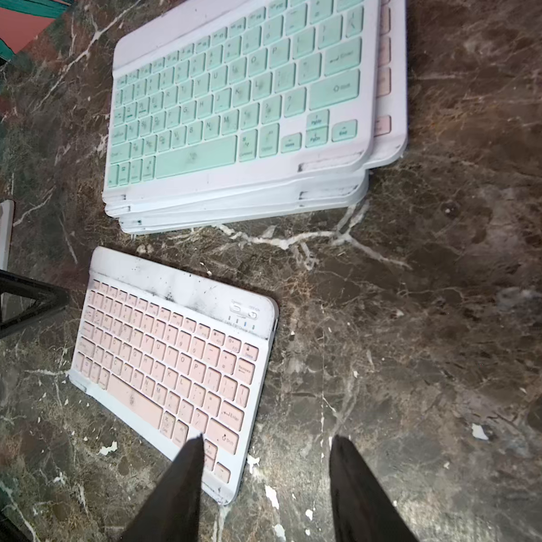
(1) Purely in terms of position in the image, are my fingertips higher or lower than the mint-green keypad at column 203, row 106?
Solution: The fingertips are lower in the image.
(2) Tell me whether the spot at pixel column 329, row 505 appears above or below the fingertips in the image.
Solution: In the image, the spot at pixel column 329, row 505 is below the fingertips.
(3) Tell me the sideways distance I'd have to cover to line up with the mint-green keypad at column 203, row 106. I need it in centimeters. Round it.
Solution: 5 centimeters to the left, roughly.
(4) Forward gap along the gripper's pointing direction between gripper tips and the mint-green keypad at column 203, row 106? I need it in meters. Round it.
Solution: 0.19 meters in the pointing direction.
